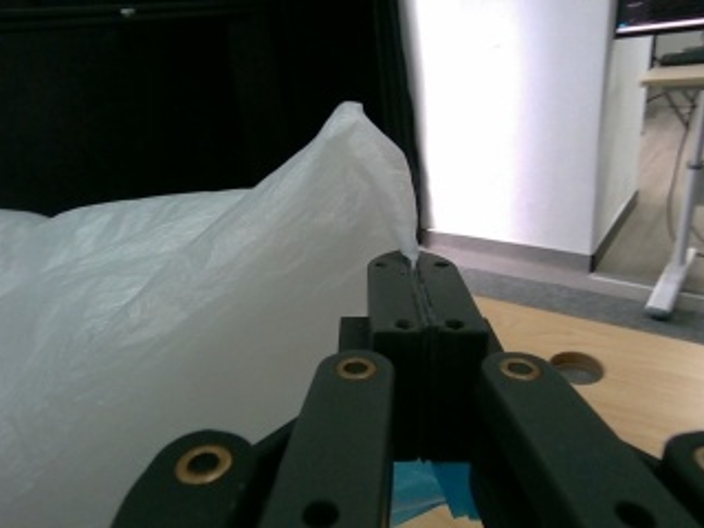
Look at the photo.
**Question:** camera-to-pixel (401, 117) minus camera-to-pixel (199, 392) in inches? Leave out the unit.
**Answer:** 58.7

**Question:** camera-to-pixel (520, 251) minus camera-to-pixel (654, 282) in inches? Leave out the unit.
**Answer:** 10.7

**Question:** In this picture, how far from the camera is pixel (163, 300) in inches? Leave out the unit.
**Answer:** 5.7

**Question:** How far is pixel (317, 249) from where the picture was taken in inches? Leave out the unit.
**Answer:** 5.2

**Question:** please estimate depth for pixel (337, 262)
[inches] Leave out the unit.
**Answer:** 5.2

